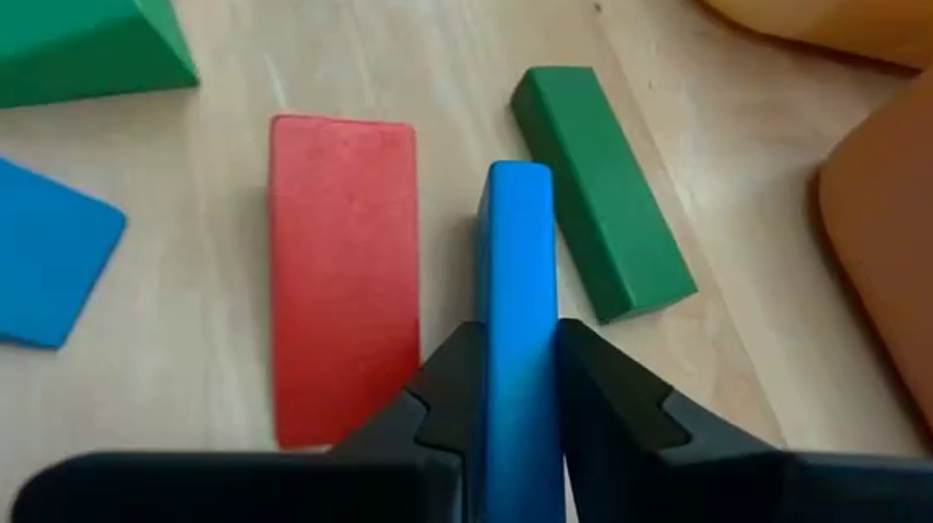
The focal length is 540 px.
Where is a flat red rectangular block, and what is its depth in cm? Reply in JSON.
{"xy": [342, 279], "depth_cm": 10.3}
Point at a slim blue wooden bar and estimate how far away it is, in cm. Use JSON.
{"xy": [517, 246], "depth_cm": 11.1}
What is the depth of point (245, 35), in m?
0.140
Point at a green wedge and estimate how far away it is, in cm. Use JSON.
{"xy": [50, 23], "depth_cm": 10.4}
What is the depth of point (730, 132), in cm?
19.7
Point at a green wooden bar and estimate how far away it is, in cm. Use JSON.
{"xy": [600, 188], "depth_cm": 14.3}
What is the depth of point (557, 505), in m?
0.090
